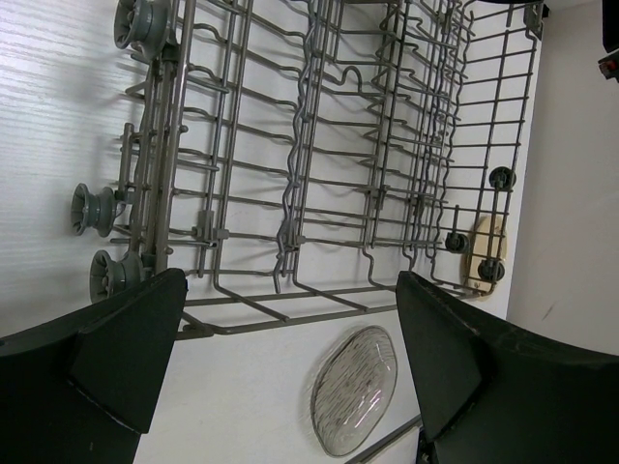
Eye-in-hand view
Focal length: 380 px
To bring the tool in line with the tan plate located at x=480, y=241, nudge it right.
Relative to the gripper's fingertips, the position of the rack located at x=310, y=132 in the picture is higher.
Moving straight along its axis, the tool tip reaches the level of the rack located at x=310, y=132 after 21.7 cm.
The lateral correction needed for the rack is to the right.
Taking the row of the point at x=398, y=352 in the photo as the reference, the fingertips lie above it.
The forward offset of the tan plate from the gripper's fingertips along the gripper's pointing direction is 23.8 cm.
